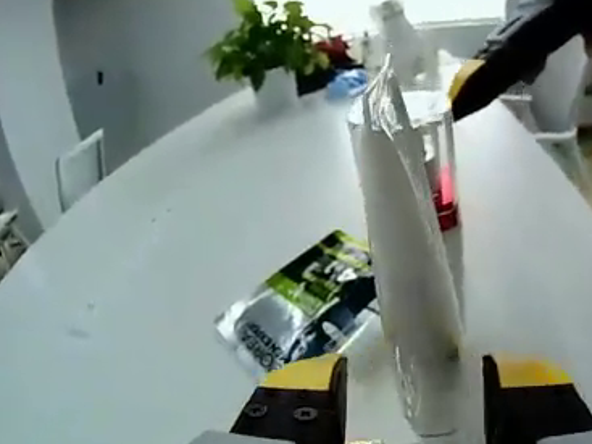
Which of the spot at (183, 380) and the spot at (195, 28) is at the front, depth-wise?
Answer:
the spot at (183, 380)
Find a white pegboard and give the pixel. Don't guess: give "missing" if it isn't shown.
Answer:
missing
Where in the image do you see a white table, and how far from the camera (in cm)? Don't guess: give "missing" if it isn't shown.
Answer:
(125, 299), 37.6 centimeters
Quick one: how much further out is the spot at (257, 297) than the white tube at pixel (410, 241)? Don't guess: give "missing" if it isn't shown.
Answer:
Roughly 24.0 centimeters farther from the camera.
